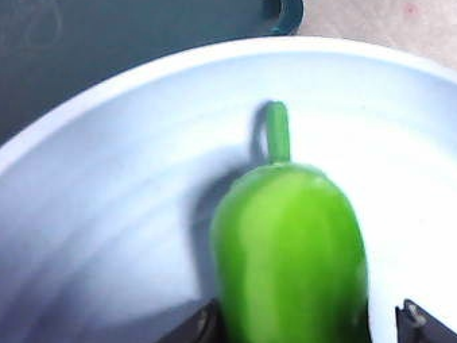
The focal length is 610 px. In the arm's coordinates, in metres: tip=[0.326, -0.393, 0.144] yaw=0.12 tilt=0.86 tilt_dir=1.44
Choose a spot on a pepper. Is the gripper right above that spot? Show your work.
Pepper: at (294, 278)
Spot straight below the gripper: (310, 321)
Gap right in the picture ~ -0.009 m
Gap up in the picture ~ 0.004 m
Picture right, in the arm's axes = (cos(yaw), sin(yaw)) = (cos(0.12), sin(0.12)) = (0.993, 0.120)
Picture up, in the arm's axes = (-sin(yaw), cos(yaw)) = (-0.120, 0.993)
Move = gap right * picture right + gap up * picture up = -0.009 * (0.993, 0.120) + 0.004 * (-0.120, 0.993) = (-0.009, 0.003) m
Goal = tip + move = (0.326, -0.393) + (-0.009, 0.003) = (0.317, -0.390) m
Distance to move = sqrt((-0.009)**2 + 0.003**2) = 0.009 m
Lined up (within 0.02 m)? 0.009 < 0.02, so yes
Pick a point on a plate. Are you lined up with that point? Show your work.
Plate: at (72, 251)
Spot straight below the gripper: (310, 321)
Gap right in the picture ~ -0.053 m
Gap up in the picture ~ 0.015 m
Picture right, in the arm's axes = (cos(yaw), sin(yaw)) = (cos(0.12), sin(0.12)) = (0.993, 0.120)
Picture up, in the arm's axes = (-sin(yaw), cos(yaw)) = (-0.120, 0.993)
Move = gap right * picture right + gap up * picture up = -0.053 * (0.993, 0.120) + 0.015 * (-0.120, 0.993) = (-0.054, 0.009) m
Goal = tip + move = (0.326, -0.393) + (-0.054, 0.009) = (0.272, -0.384) m
Distance to move = sqrt((-0.054)**2 + 0.009**2) = 0.055 m
Lined up (within 0.02 m)? 0.055 >= 0.02, so no
